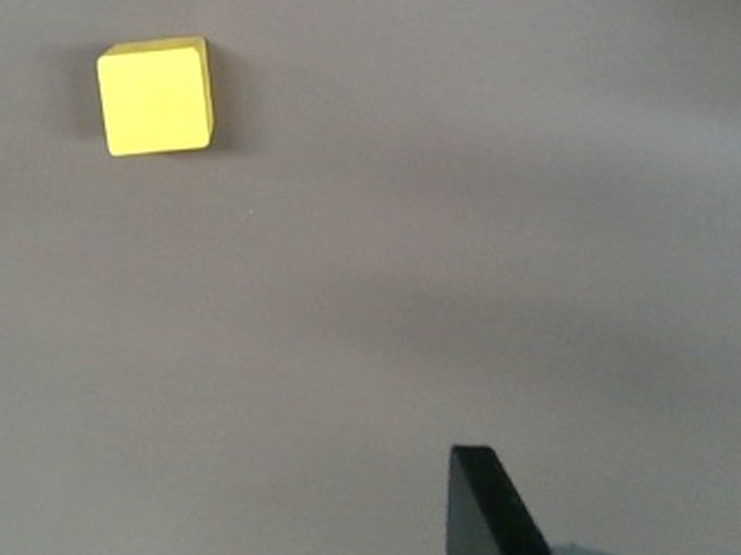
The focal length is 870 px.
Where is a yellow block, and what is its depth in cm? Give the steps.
Location: (157, 105)
Edge pixels: (150, 40), (161, 149)
Apparent span = sqrt((161 - 150)^2 + (149 - 40)^2) = 110 px
Real span: about 5.3 cm
Depth = focal length * real span / apparent span = 870 * 5.3 / 110 = 41.9 cm
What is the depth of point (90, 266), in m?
0.491
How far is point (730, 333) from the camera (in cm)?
49.0
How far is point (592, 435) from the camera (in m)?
0.507
